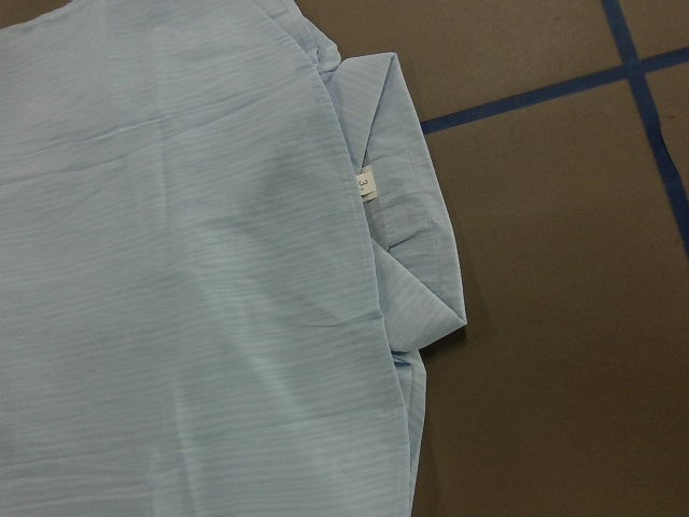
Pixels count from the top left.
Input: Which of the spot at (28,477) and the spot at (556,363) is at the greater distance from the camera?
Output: The spot at (28,477).
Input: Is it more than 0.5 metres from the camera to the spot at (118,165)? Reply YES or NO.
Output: NO.
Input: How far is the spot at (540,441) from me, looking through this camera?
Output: 0.281 metres.
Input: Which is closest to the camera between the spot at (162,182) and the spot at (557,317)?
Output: The spot at (557,317).
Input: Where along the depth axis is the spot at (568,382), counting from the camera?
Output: 0.283 metres.
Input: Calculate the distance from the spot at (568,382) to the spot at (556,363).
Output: 0.012 metres.
